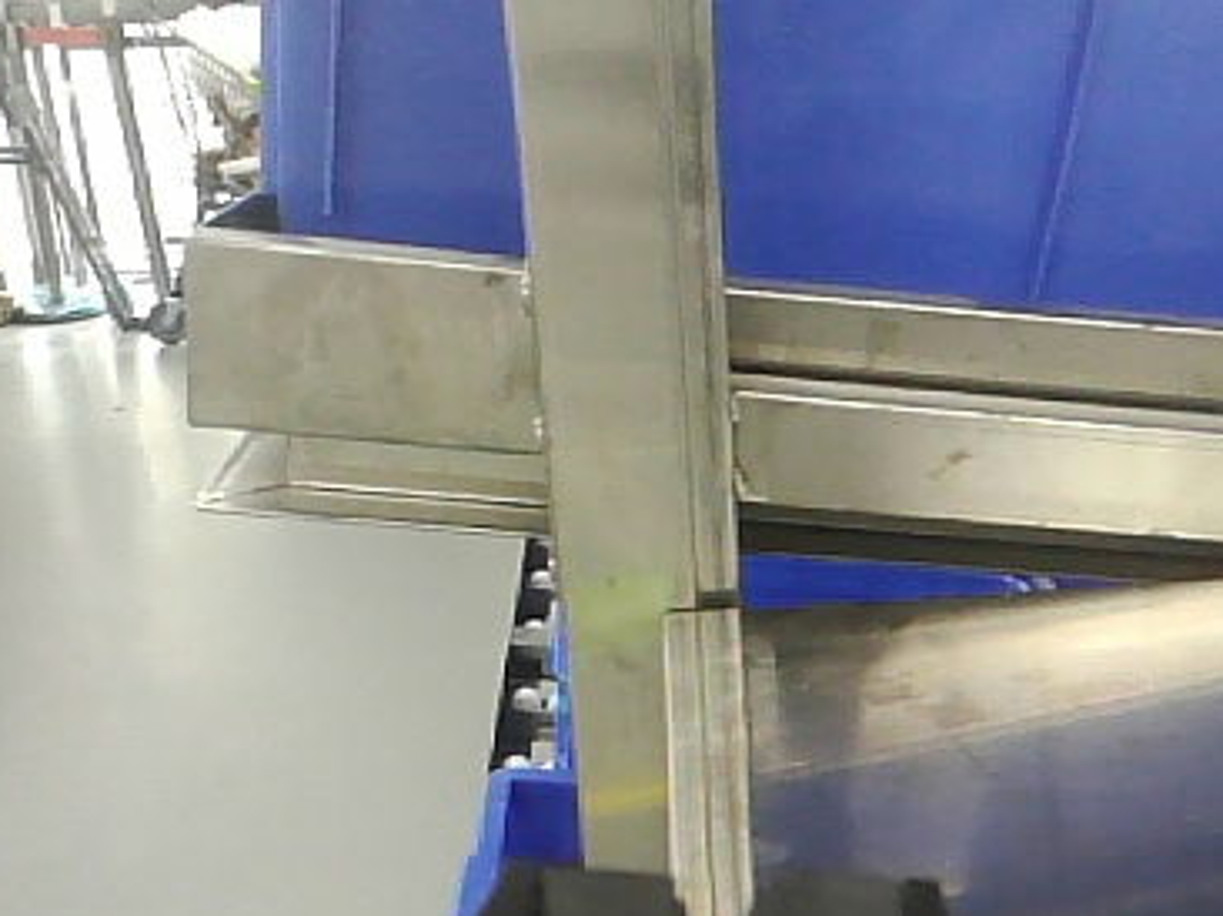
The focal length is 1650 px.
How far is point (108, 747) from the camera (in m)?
2.15
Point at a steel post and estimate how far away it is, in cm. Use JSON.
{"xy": [606, 325], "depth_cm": 53.4}
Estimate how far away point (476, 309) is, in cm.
58.3
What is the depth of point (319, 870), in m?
1.86
